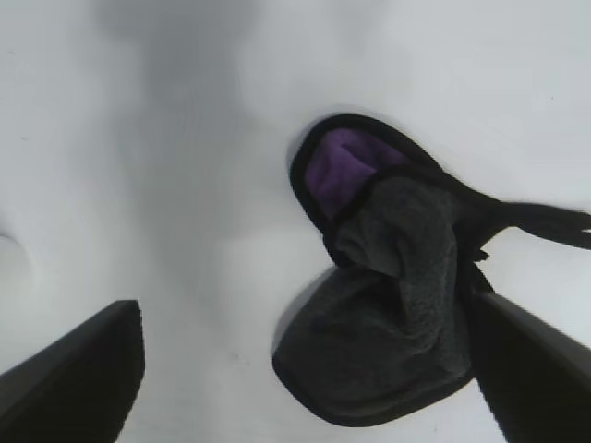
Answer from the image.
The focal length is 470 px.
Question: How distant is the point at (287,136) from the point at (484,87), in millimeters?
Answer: 106 mm or so.

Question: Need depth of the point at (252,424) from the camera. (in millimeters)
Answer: It's 283 mm away.

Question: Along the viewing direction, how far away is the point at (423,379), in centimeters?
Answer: The point at (423,379) sits about 25.1 cm away.

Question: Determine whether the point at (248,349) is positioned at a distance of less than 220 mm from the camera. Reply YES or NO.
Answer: NO

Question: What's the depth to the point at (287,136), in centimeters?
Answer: About 26.8 cm.

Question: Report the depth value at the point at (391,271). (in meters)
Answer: Approximately 0.238 m.

